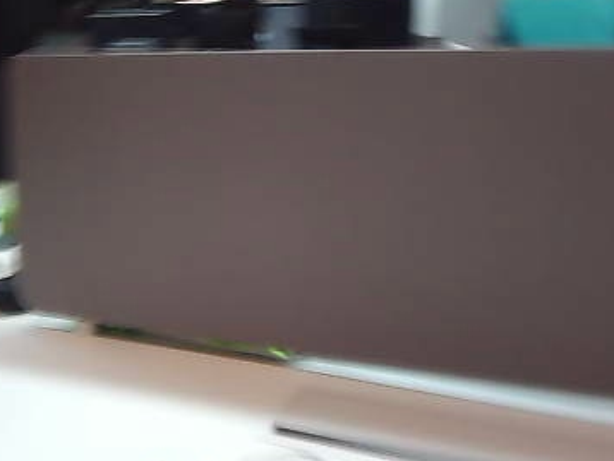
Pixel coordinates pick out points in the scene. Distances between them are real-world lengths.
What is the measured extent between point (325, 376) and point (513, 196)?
0.865ft

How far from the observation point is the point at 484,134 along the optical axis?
69.9 centimetres

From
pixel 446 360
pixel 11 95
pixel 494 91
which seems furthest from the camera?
pixel 11 95

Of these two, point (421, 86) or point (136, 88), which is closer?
point (421, 86)

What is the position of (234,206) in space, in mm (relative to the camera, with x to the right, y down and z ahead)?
(-77, -25, 821)

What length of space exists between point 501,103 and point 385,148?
0.113m

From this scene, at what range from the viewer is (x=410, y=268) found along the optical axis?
765mm

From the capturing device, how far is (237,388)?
79.1 centimetres

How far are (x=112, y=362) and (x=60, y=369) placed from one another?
5.6 centimetres

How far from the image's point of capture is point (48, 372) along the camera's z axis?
0.849 m

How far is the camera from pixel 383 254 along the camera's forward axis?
2.532 feet

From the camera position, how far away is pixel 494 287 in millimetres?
739

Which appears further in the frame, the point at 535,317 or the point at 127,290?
the point at 127,290

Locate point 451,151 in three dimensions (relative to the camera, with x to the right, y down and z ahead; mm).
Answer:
(131, -72, 714)

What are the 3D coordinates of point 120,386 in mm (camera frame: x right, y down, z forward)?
(-193, 162, 808)

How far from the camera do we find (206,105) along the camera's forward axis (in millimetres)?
799

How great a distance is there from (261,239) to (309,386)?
158 mm

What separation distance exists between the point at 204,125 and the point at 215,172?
1.97 inches

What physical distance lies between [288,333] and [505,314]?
9.01 inches

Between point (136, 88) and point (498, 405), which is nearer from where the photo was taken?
point (498, 405)

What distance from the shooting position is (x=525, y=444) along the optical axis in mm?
664

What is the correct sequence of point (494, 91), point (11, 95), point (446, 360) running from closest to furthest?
point (494, 91)
point (446, 360)
point (11, 95)

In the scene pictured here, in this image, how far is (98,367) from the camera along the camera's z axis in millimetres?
852
